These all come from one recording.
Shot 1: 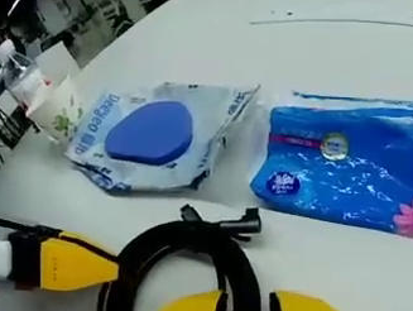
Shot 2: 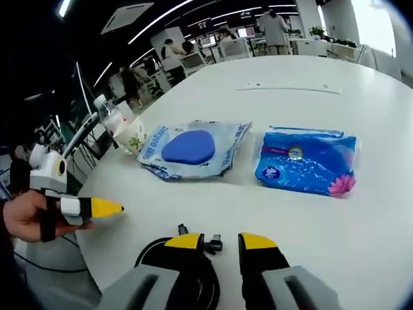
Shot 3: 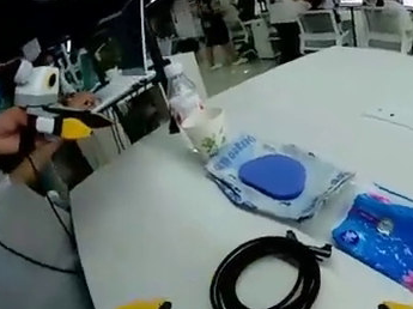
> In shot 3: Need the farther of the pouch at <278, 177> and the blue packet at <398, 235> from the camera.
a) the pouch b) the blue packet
a
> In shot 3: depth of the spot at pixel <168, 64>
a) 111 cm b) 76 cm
b
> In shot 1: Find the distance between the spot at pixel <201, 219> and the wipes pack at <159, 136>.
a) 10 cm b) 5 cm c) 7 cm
a
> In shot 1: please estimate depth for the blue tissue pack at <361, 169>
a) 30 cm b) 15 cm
b
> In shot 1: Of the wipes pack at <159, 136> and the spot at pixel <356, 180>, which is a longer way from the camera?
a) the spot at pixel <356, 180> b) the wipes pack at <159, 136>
b
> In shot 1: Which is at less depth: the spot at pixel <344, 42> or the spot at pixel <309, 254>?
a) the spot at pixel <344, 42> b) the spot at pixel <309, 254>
b
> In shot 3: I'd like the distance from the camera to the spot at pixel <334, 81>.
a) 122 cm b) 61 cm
b
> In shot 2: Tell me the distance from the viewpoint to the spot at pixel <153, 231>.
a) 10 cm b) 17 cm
b
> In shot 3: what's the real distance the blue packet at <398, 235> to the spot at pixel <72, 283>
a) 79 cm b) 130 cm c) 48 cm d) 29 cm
c
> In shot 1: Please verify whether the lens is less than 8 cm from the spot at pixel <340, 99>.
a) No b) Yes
a
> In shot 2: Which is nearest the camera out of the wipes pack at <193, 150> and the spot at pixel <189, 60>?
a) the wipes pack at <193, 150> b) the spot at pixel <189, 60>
a
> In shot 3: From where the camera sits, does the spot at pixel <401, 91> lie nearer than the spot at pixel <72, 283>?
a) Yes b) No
b
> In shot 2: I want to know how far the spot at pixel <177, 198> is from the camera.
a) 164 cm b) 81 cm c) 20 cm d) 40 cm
c
